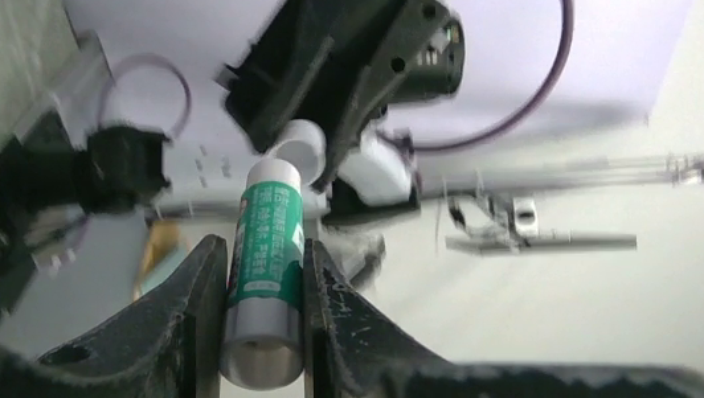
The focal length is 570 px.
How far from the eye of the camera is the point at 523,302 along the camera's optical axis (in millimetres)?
1436

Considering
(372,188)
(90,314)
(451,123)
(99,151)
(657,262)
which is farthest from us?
(657,262)

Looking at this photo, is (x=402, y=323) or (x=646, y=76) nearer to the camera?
(x=646, y=76)

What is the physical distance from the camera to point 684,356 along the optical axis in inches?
61.76

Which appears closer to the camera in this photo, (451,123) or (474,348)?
(451,123)

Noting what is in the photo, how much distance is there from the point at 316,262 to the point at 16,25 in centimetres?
60.3

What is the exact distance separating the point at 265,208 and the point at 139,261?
0.79m

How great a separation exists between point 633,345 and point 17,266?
1475mm

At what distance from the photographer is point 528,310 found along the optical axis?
1.45 m

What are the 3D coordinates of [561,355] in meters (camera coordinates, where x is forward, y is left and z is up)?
(1.560, -0.540, -0.404)

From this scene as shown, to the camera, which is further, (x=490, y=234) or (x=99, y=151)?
(x=490, y=234)

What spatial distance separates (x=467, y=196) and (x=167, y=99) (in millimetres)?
482

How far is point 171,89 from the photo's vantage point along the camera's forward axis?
0.83m

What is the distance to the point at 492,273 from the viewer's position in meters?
1.38

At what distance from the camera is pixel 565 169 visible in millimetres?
961

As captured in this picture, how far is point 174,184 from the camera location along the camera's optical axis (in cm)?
55.6

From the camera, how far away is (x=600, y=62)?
93.8 centimetres

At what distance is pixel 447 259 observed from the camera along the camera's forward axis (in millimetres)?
1340

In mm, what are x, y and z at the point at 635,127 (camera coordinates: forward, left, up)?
(1031, -485, 124)

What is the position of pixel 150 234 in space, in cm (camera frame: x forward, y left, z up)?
(92.3, 33.6, -5.9)

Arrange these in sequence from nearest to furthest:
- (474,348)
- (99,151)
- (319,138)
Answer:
(319,138), (99,151), (474,348)

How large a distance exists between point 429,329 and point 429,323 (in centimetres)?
2.6

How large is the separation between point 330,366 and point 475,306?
1.46 meters
